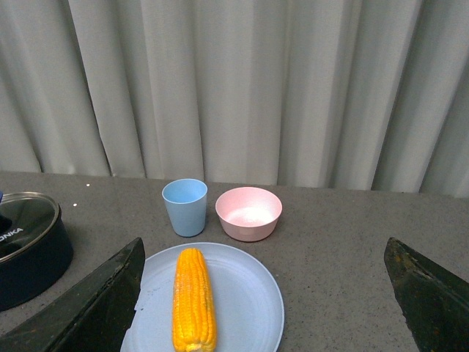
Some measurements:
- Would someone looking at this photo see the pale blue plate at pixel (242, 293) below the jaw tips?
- Yes.
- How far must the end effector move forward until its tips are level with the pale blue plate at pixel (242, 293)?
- 196 millimetres along the approach axis.
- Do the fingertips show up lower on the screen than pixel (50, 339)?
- No.
